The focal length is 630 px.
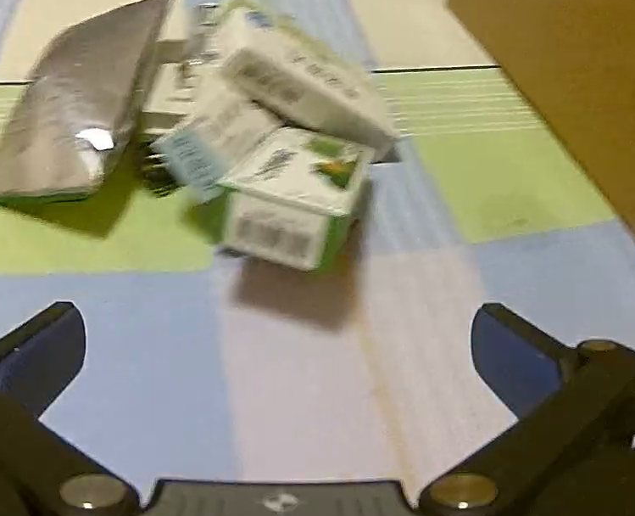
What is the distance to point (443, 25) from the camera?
518 millimetres

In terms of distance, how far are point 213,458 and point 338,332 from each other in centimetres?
9.0

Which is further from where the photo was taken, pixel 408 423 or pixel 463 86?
pixel 463 86

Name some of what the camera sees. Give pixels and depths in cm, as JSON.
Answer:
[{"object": "green-and-white box", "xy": [296, 202], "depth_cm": 26.5}, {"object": "long white box", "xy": [304, 79], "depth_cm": 34.3}, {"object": "silver foil pouch", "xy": [88, 109], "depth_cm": 32.7}, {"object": "checked tablecloth", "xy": [122, 321], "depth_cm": 29.9}, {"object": "open cardboard box", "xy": [631, 75], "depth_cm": 34.7}]

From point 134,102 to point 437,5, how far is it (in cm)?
32.2

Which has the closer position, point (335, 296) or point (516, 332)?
point (516, 332)

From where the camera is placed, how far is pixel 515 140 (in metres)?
0.431

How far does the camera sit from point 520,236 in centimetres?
37.2

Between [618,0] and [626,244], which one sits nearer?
[618,0]

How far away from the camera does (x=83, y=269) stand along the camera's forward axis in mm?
314

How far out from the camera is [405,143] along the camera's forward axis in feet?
1.357

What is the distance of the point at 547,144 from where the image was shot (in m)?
0.434

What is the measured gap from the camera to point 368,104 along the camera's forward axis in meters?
0.382

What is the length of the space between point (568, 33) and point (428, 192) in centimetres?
15.3

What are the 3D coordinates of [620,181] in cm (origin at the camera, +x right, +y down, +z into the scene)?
(20.0, -4.4, 38.2)

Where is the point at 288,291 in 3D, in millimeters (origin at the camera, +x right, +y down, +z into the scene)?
(-15, 17, 325)

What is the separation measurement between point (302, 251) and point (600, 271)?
20.0 cm

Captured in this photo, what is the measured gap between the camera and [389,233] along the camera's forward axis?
0.360 metres
